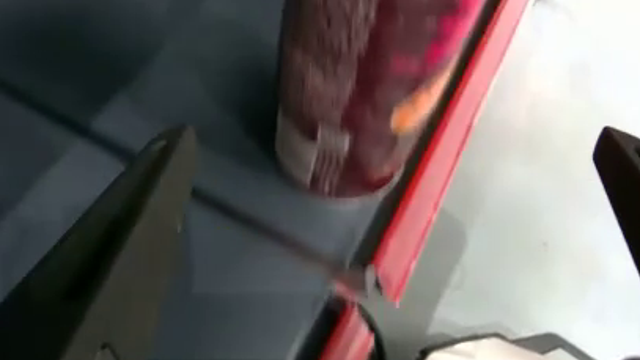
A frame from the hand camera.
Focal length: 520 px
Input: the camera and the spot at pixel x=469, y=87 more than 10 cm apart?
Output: yep
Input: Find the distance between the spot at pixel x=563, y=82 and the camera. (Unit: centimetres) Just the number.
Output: 149
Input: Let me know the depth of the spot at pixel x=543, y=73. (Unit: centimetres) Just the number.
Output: 150
